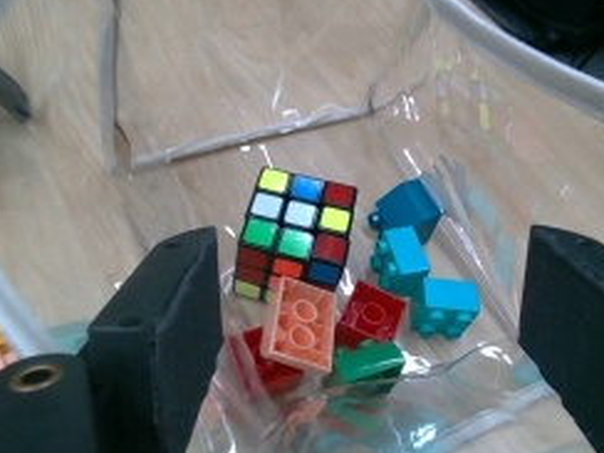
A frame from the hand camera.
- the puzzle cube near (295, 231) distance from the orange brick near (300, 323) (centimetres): 5
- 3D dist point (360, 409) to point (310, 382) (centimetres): 3
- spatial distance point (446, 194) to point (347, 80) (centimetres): 13
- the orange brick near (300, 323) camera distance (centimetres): 27
